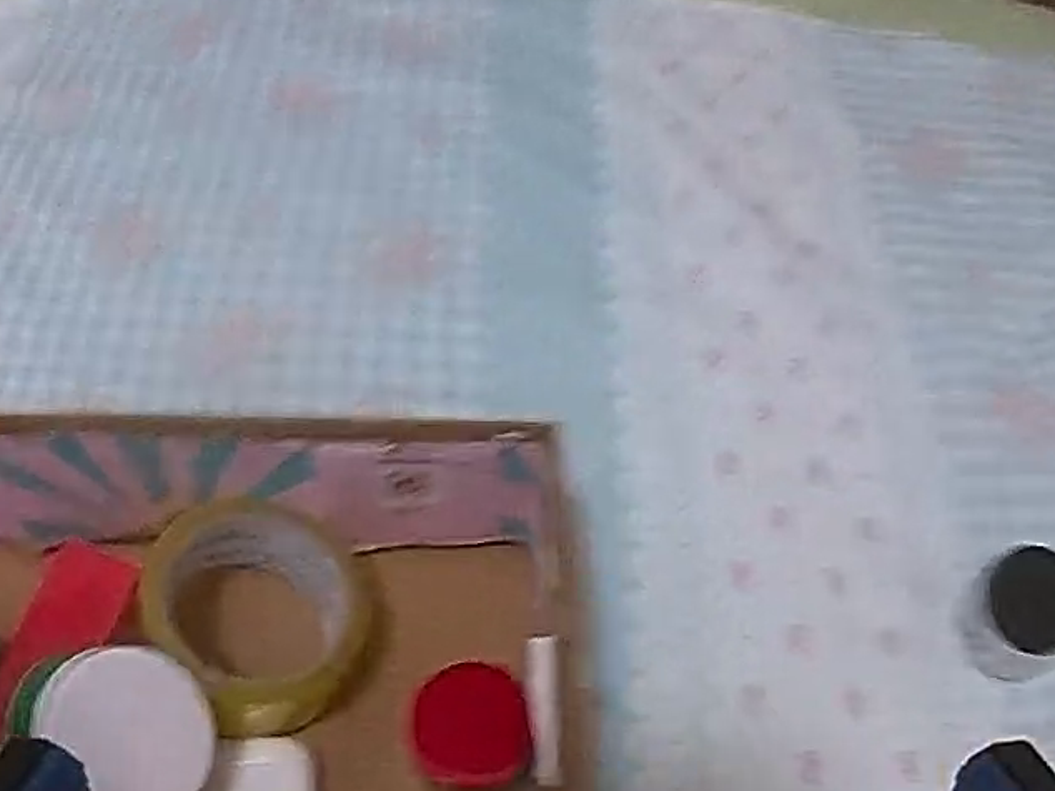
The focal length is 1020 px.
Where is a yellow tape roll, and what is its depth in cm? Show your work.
Pixel: (220, 535)
Edges: (184, 511), (332, 704)
Size in the image = sqrt((332 - 184)^2 + (704 - 511)^2) = 243 px
Real size ≈ 10.1 cm
Distance from the camera = focal length * real size / size in the image = 1020 * 10.1 / 243 = 42.4 cm
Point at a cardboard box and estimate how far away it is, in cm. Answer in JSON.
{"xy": [450, 603], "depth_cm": 45.3}
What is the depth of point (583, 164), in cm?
59.7
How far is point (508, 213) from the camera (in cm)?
57.4
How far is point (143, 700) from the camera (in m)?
0.353
